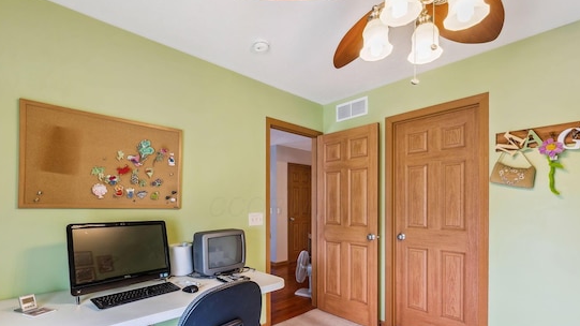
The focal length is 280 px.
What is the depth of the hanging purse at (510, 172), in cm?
207.4
